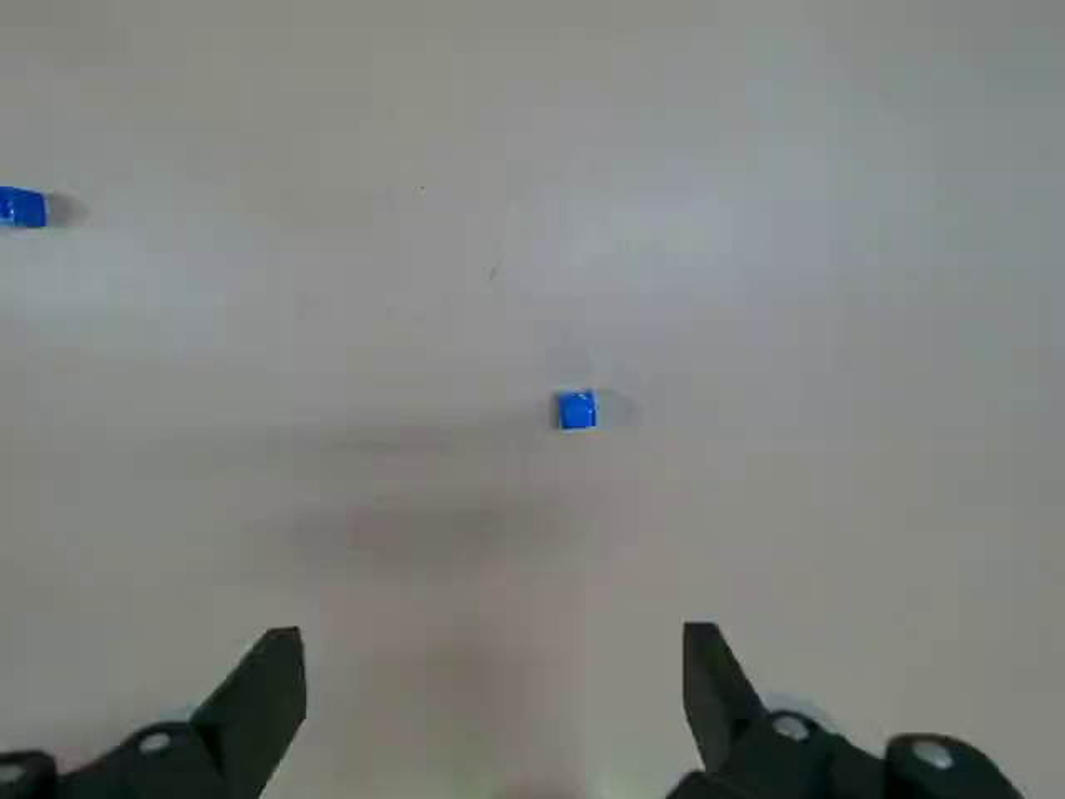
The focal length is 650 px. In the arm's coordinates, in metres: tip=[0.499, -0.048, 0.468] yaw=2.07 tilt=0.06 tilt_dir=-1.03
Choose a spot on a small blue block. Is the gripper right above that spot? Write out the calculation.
Small blue block: at (574, 403)
Spot straight below the gripper: (557, 401)
Offset right in the image: about 0.017 m
Offset up in the image: about 0.002 m
Image right, in the arm's axes = (cos(yaw), sin(yaw)) = (cos(2.07), sin(2.07)) = (-0.479, 0.878)
Image up, in the arm's axes = (-sin(yaw), cos(yaw)) = (-0.878, -0.479)
Move = offset right * image right + offset up * image up = 0.017 * (-0.479, 0.878) + 0.002 * (-0.878, -0.479) = (-0.010, 0.014) m
New position = tip + move = (0.499, -0.048) + (-0.010, 0.014) = (0.489, -0.034) m
Length of the move = sqrt((-0.010)^2 + 0.014^2) = 0.017 m
Lined up (within 0.02 m)? 0.017 < 0.02, so yes
